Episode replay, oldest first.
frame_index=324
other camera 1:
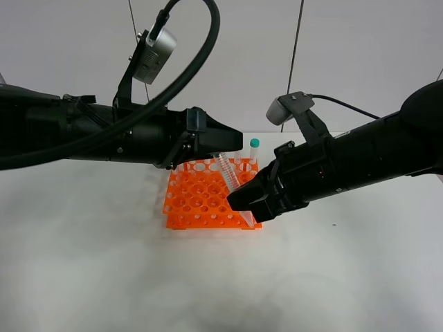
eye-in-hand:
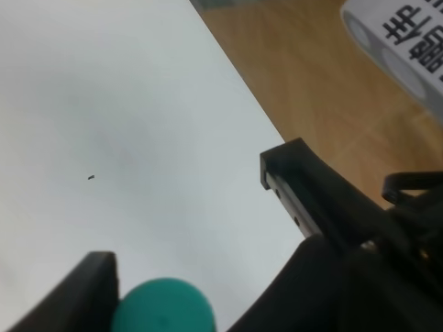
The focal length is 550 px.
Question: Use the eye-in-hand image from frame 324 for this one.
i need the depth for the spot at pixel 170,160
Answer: 54.3 cm

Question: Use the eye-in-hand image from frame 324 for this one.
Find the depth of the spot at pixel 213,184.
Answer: 57.3 cm

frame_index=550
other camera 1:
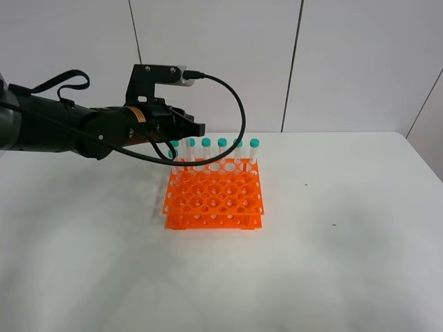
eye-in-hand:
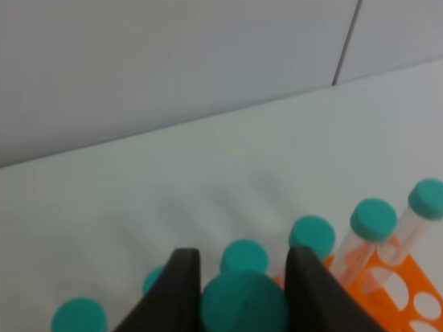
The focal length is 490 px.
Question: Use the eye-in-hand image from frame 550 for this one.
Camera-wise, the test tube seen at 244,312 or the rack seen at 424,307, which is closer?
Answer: The test tube

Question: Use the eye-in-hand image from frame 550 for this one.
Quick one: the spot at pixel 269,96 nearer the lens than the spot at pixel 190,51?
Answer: Nope

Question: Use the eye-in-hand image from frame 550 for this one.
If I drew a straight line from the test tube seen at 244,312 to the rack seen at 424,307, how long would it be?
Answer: 23.4 cm

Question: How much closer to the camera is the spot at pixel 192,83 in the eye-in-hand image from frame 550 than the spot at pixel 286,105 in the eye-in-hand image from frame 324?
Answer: 194.6 cm

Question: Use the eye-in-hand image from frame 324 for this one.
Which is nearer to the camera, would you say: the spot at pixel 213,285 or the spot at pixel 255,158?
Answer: The spot at pixel 213,285

